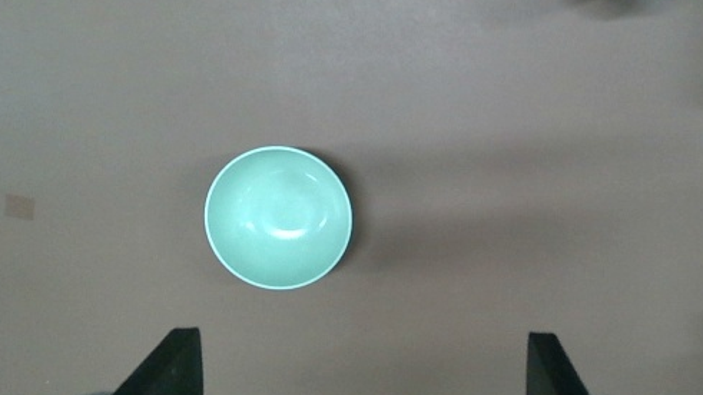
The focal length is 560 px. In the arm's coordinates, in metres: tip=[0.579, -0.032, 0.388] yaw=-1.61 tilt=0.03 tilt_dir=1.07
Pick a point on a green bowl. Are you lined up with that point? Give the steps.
Green bowl: at (277, 205)
Going straight down, the gripper lands at: (402, 162)
Offset right in the image ≈ -0.126 m
Offset up in the image ≈ -0.042 m
Image right, in the arm's axes = (cos(yaw), sin(yaw)) = (cos(-1.61), sin(-1.61)) = (-0.039, -0.999)
Image up, in the arm's axes = (-sin(yaw), cos(yaw)) = (0.999, -0.039)
Move = offset right × image right + offset up × image up = -0.126 × (-0.039, -0.999) + (-0.042) × (0.999, -0.039) = (-0.037, 0.128) m
New position = tip + move = (0.579, -0.032) + (-0.037, 0.128) = (0.542, 0.096) m
Distance to move = √((-0.037)² + 0.128²) = 0.133 m
Lined up (within 0.02 m)? 0.133 ≥ 0.02, so no
